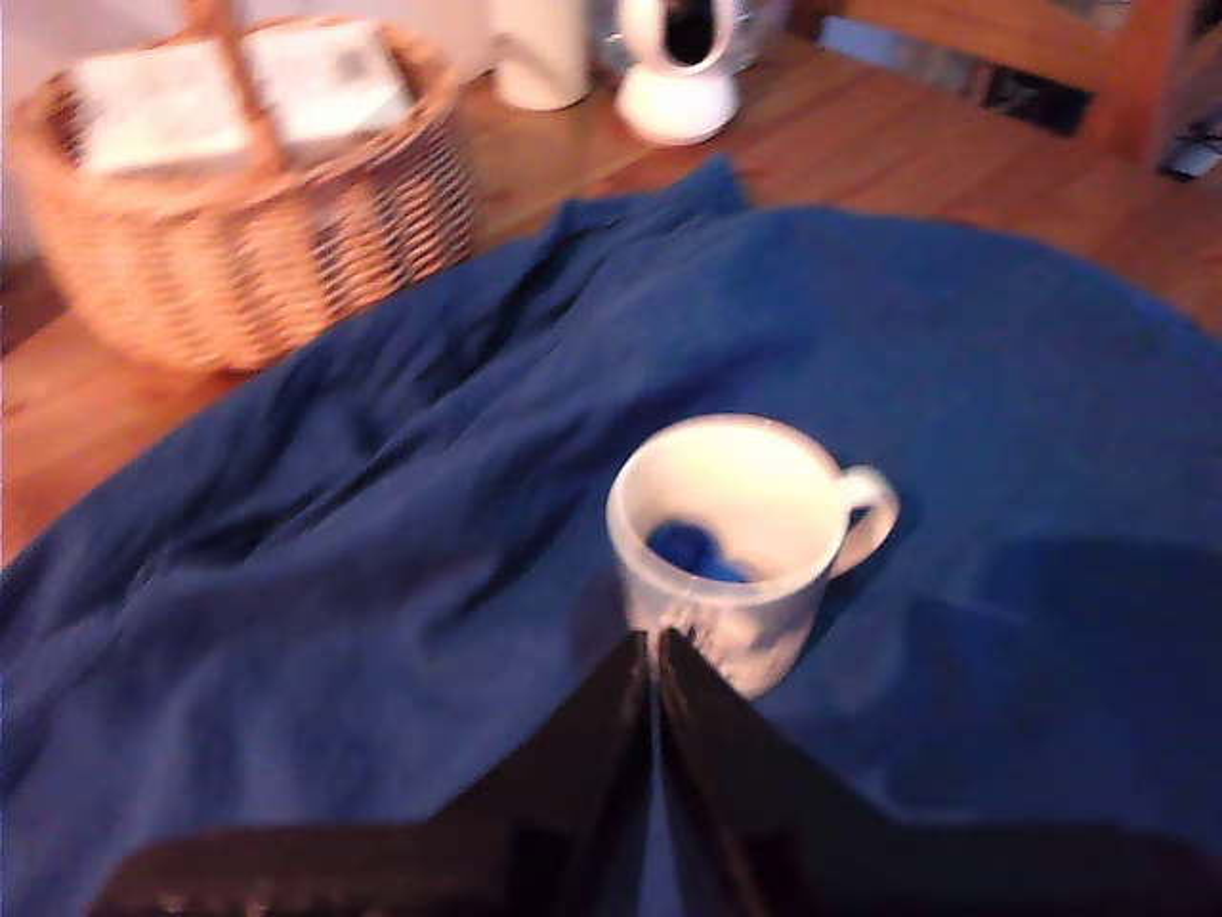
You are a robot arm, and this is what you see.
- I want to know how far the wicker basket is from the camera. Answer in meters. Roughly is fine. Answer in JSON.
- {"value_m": 0.40}
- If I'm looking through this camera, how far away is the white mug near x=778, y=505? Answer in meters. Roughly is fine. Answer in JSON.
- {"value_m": 0.33}
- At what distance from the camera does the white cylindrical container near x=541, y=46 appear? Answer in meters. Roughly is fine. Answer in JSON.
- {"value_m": 0.63}
